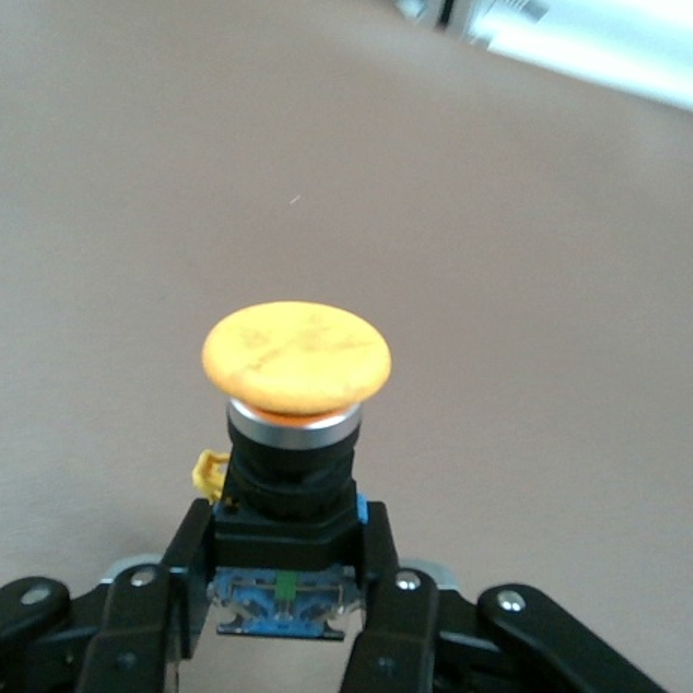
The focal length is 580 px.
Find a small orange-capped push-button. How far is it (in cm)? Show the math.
Pixel: (295, 361)
Edge pixels: (208, 375), (385, 342)
Apparent size = √((385 - 208)² + (375 - 342)²) = 180 px
Actual size ≈ 3.8 cm
Depth = focal length × actual size / apparent size = 580 × 3.8 / 180 = 12.2 cm
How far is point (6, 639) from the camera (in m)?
0.10
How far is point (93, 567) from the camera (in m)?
0.21
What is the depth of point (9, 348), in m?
0.27
